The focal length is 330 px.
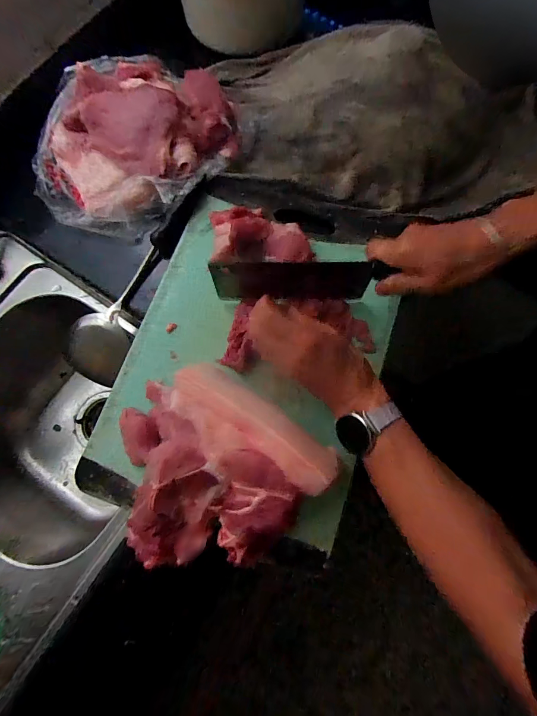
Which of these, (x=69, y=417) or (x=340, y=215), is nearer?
(x=340, y=215)

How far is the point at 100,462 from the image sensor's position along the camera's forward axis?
38.3 centimetres

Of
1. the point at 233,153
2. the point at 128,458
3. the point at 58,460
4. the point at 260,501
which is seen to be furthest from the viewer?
the point at 58,460

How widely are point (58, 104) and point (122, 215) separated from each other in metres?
0.18

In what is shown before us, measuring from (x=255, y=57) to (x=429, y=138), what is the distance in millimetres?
304

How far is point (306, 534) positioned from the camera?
1.180 feet

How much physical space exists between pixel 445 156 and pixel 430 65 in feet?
0.35

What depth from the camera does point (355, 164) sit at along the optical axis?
44.6 cm

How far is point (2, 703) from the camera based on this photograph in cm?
35.2

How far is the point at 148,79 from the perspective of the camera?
465 mm

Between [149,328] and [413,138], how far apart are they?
419mm

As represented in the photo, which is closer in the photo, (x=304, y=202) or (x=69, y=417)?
(x=304, y=202)

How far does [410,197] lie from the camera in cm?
45.1

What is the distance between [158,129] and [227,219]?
140 millimetres

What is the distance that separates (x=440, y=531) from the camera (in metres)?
0.26

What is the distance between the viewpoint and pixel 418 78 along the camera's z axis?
419 mm

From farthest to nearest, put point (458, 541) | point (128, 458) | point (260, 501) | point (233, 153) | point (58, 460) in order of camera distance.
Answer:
1. point (58, 460)
2. point (233, 153)
3. point (128, 458)
4. point (260, 501)
5. point (458, 541)

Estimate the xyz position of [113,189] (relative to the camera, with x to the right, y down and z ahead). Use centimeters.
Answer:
(-20.5, -22.3, 44.3)

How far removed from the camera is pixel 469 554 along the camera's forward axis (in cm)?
24.3

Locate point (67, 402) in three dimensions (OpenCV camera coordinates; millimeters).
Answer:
(-366, 82, 608)

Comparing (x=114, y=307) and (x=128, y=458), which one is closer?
(x=128, y=458)

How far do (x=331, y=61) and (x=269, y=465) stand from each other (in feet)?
1.70

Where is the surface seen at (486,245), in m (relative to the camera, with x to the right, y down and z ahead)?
(0.193, -0.100, 0.296)
